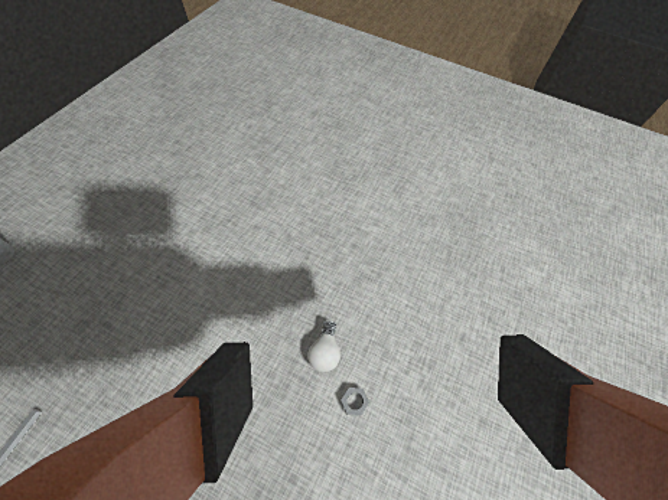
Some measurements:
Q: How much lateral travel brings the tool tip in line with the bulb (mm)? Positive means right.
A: -27
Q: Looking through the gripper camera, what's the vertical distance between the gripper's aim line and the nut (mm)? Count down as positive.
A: 88
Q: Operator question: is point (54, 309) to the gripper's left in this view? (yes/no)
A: yes
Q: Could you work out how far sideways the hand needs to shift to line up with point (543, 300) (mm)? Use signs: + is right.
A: 180
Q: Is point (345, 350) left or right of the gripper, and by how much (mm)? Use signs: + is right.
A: -12
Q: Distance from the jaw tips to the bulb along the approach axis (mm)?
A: 139
